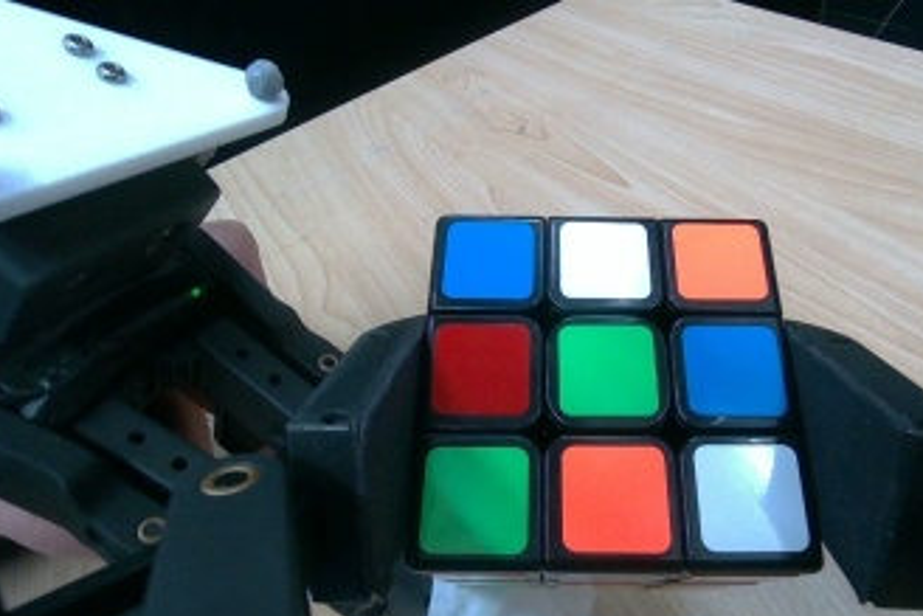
What width must the gripper clear to close on the cube, in inches? Reply in plain English.
It's about 1.9 inches across.
How far does the cube lie from the point of view of this shot, in inches? Reply in plain English.
It's roughly 3.2 inches from the lens.
